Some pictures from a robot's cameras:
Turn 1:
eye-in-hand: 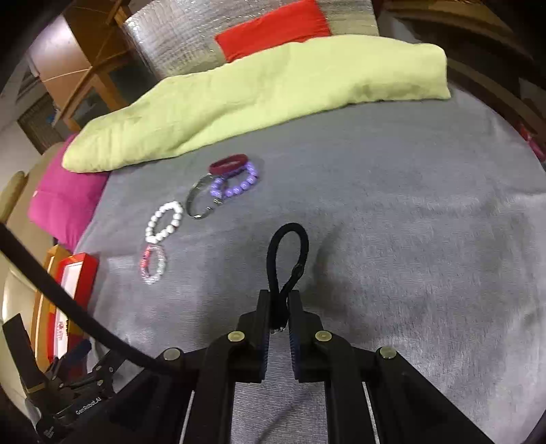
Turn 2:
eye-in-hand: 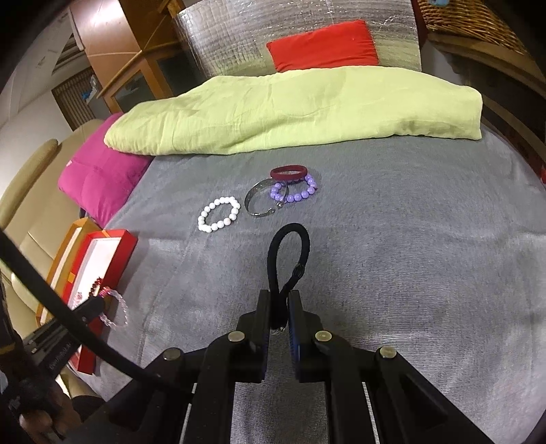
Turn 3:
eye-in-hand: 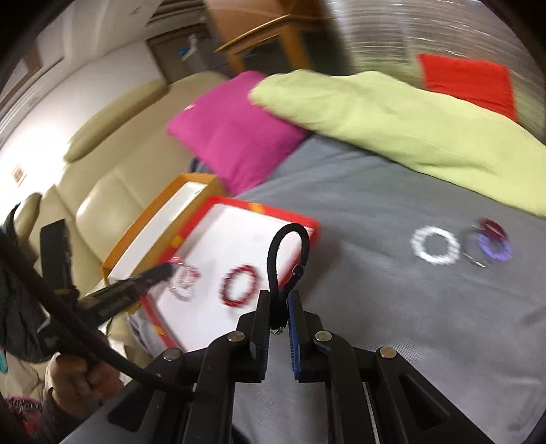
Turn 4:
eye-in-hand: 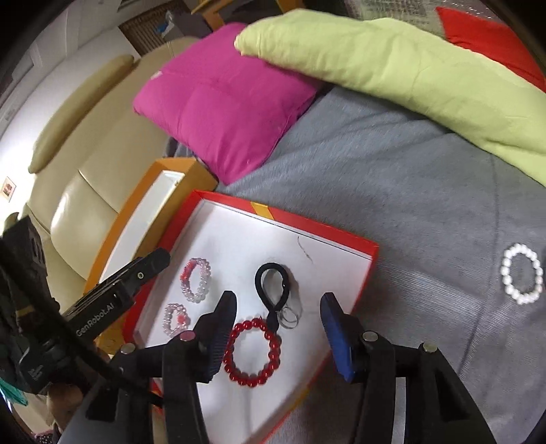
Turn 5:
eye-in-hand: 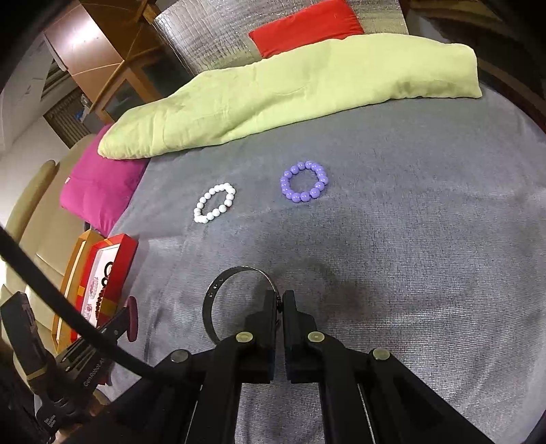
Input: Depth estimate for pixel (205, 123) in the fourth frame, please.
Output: 281 mm
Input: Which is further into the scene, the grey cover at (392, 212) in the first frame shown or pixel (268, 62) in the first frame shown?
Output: pixel (268, 62) in the first frame shown
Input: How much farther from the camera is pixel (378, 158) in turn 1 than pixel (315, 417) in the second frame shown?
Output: 73 mm
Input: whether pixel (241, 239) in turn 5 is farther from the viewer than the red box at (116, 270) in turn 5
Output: no
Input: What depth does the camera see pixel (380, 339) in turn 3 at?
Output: 185 mm
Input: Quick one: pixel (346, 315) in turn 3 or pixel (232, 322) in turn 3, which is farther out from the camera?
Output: pixel (232, 322) in turn 3
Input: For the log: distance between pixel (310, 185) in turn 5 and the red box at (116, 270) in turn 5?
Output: 310 mm
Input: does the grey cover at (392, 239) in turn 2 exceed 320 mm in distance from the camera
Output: no
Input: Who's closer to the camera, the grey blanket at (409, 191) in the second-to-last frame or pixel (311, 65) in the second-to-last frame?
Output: the grey blanket at (409, 191) in the second-to-last frame
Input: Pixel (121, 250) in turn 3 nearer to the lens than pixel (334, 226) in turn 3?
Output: no
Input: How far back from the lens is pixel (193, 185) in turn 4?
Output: 292 mm
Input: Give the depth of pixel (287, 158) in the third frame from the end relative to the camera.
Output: 473 mm
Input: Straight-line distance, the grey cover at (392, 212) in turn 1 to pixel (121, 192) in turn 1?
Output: 500 mm
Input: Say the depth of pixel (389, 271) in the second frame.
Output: 167 mm
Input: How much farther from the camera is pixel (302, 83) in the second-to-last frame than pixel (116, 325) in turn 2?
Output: 56 mm
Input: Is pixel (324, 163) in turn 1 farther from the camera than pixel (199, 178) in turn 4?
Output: no
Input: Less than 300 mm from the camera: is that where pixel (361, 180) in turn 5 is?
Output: yes
